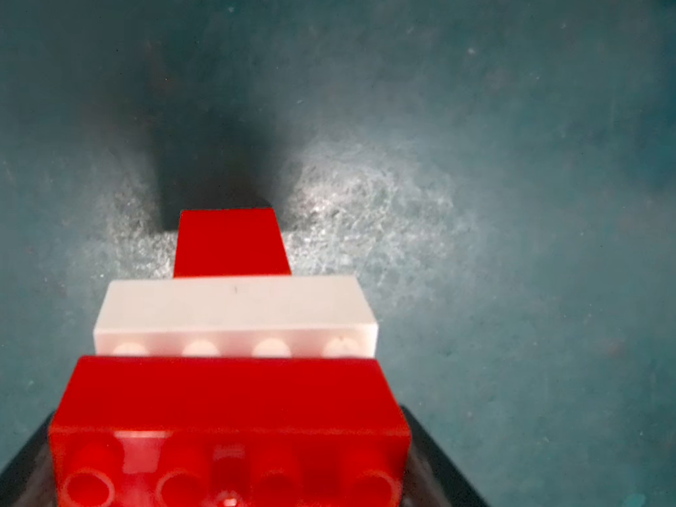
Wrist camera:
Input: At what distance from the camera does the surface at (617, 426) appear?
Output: 23.5 cm.
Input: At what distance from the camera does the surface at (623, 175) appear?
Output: 17.2 cm.
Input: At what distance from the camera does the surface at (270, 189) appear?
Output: 14.3 cm.
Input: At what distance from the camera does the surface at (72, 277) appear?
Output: 14.0 cm.
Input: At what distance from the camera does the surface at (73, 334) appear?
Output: 15.1 cm.
